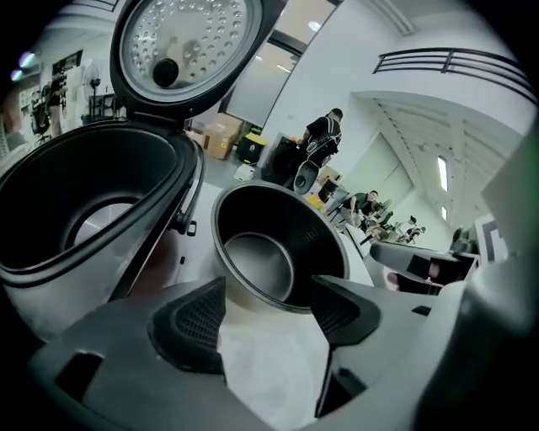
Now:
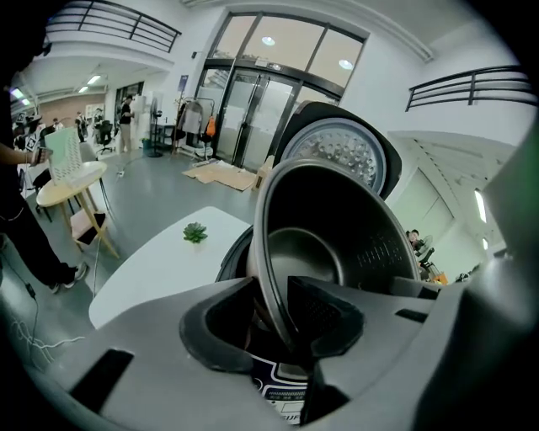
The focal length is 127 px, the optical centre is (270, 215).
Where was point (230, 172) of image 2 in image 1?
hidden
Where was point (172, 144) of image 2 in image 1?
[112, 115]
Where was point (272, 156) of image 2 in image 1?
[222, 114]
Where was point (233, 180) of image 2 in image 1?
hidden
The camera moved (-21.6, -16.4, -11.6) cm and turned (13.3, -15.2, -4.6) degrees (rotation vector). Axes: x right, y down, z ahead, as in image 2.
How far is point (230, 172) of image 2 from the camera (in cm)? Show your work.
Same point in image 1: hidden, so can't triangulate
Depth ≈ 284.2 cm
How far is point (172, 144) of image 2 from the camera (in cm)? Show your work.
Same point in image 1: (112, 115)
Lens distortion: too large to triangulate
Depth ≈ 265.0 cm
